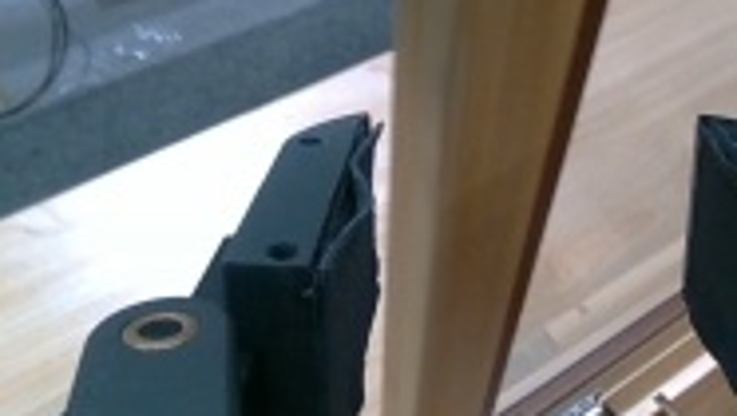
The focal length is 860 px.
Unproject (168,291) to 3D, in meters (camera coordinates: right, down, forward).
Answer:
(-0.086, 0.036, 0.395)

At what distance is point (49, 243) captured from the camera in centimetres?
42.7

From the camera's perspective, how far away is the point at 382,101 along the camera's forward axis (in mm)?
480

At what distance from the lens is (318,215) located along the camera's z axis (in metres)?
0.08

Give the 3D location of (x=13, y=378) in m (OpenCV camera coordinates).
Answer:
(-0.142, 0.068, 0.371)

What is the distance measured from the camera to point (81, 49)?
1.79 metres

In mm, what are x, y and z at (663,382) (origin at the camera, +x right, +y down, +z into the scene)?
(86, 51, 246)

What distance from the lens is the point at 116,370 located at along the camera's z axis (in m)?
0.07

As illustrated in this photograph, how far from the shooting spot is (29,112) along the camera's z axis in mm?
1644

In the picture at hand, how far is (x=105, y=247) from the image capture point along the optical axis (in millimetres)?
419

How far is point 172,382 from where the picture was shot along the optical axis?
0.213 feet

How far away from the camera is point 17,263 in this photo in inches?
16.48
